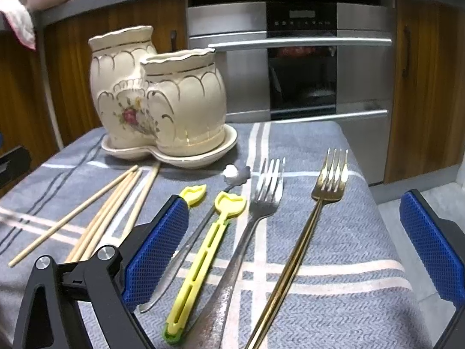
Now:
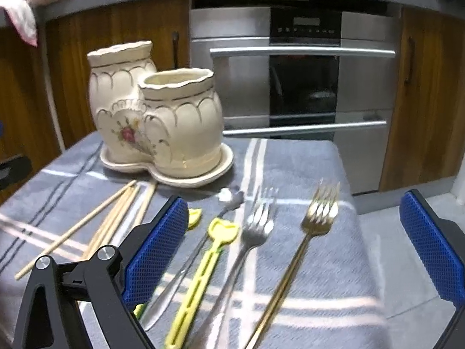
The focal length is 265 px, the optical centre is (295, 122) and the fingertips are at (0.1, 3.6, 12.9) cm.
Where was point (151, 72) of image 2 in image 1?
[152, 54]
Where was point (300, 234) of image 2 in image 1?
[310, 204]
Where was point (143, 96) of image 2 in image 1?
[145, 73]
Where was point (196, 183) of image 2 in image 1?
[201, 161]
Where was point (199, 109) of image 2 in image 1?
[202, 83]
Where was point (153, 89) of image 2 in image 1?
[155, 63]
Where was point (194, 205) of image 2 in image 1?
[198, 183]
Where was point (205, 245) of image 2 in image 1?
[211, 219]
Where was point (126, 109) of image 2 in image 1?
[127, 89]
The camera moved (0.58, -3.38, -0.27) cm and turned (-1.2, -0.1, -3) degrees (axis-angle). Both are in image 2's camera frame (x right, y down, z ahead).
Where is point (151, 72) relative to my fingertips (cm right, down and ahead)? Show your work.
Same point in image 1: (152, 54)
Lens distortion: too large to triangulate
Estimated depth ~ 26.2 cm
Right of the camera ~ -16.3 cm
Down from the camera ~ -5.6 cm
Offset = (right, down, depth) - fingertips = (-16.3, -5.6, 26.2) - (0.1, 3.6, 12.9) = (-16.4, -9.2, 13.3) cm
Would closing now pinch that exact spot? no
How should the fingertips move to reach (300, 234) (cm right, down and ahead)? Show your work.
Same point in image 1: (310, 204)
Lens distortion: too large to triangulate
Estimated depth ~ 21.4 cm
Right of the camera ~ 0.4 cm
Down from the camera ~ 9.7 cm
Offset = (right, down, depth) - fingertips = (0.4, 9.7, 21.4) - (0.1, 3.6, 12.9) = (0.3, 6.1, 8.5) cm
Would closing now pinch that exact spot? no
